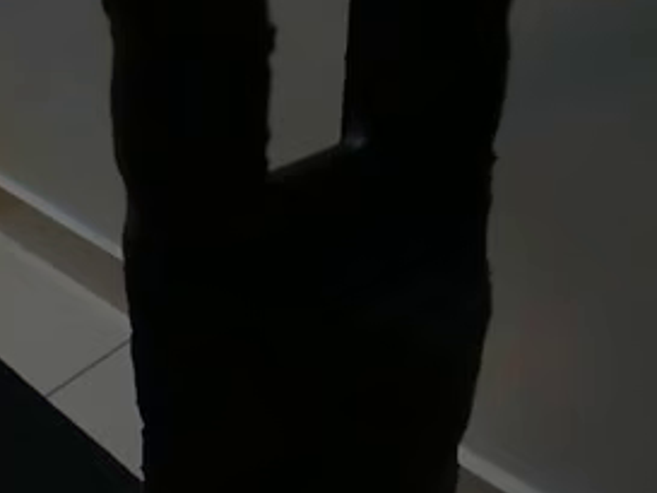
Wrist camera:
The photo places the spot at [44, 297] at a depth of 111.6 centimetres.
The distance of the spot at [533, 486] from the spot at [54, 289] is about 60.8 centimetres.
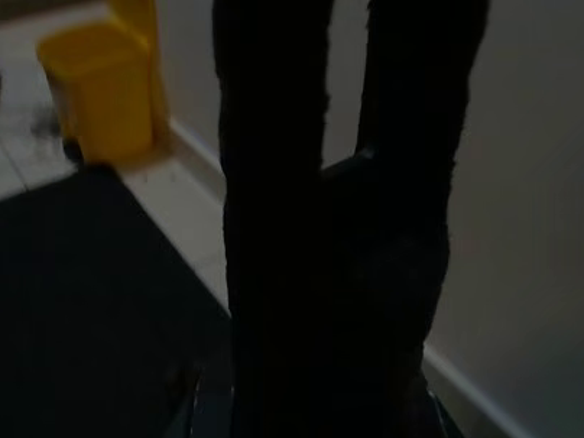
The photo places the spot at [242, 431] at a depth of 6.8 centimetres.
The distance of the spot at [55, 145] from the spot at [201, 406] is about 139.0 centimetres.
